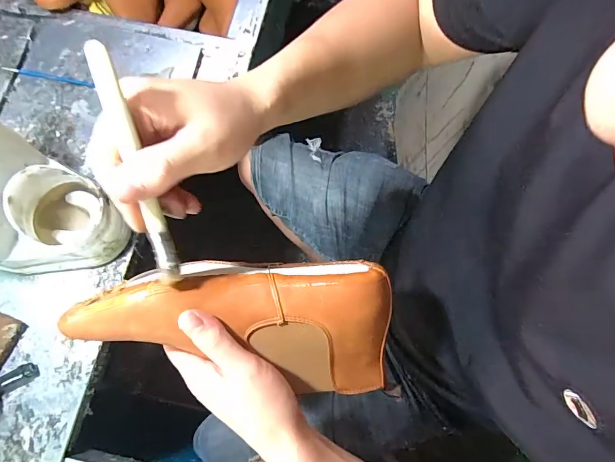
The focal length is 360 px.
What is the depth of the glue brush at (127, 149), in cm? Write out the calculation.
Opposite edges: (90, 40), (176, 281)
Physical span across the line of sight: about 16.1 cm
Apparent span = sqrt((176 - 90)^2 + (281 - 40)^2) = 256 px
Distance = focal length * physical span / apparent span = 360 * 16.1 / 256 = 22.6 cm
